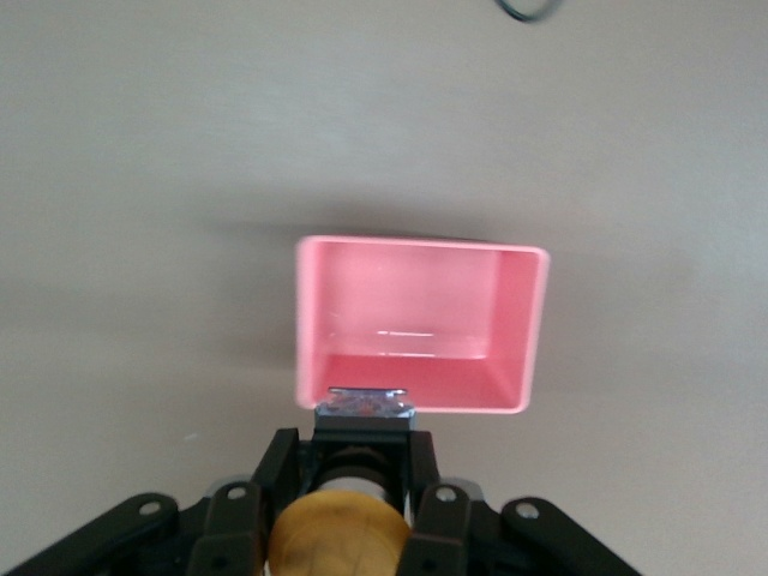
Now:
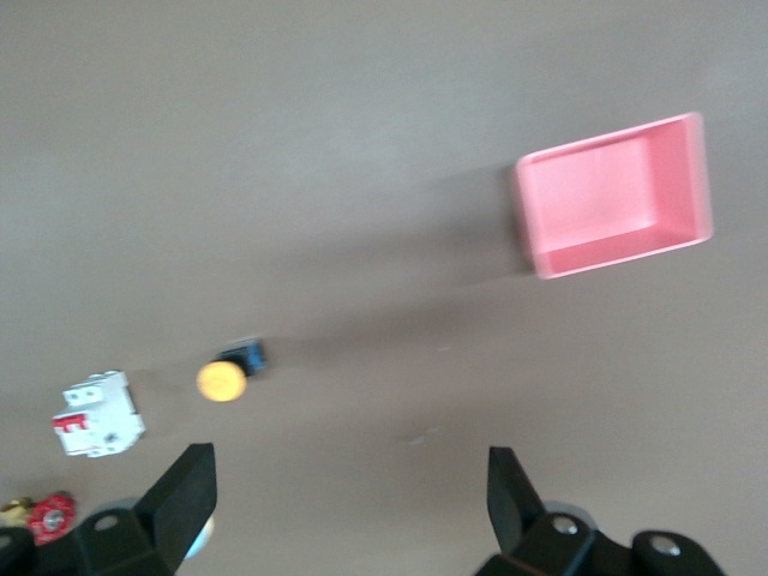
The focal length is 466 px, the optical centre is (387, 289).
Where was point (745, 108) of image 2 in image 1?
[625, 253]
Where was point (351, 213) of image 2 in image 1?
[95, 230]
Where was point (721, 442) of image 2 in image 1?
out of view
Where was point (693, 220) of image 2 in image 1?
[520, 376]
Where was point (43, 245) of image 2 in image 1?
out of view
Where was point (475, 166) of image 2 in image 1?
[280, 220]
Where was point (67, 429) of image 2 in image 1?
out of view
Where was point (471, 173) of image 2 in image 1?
[271, 227]
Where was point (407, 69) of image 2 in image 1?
[215, 61]
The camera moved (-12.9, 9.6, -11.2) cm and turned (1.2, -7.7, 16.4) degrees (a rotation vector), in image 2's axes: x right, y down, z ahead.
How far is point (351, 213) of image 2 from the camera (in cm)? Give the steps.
Same point in image 1: (95, 230)
Lens distortion: small
With the camera's turn undone = (95, 230) rotated by (-1.2, 7.7, -16.4) degrees = (172, 314)
Shift in x = 172 - 351 = -179 px
Pixels from centre = 172 - 387 = -215 px
Depth = (focal length * move right - pixels from centre * move ahead) / shift = (466 * (-12.9) - (-215) * (-11.2)) / (-179) = (-6011.4 - 2408) / (-179) = -8419.4 / (-179) = 47.0 cm
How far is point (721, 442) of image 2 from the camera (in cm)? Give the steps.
Same point in image 1: out of view, so can't triangulate
Depth by eye ≈ 50.9 cm
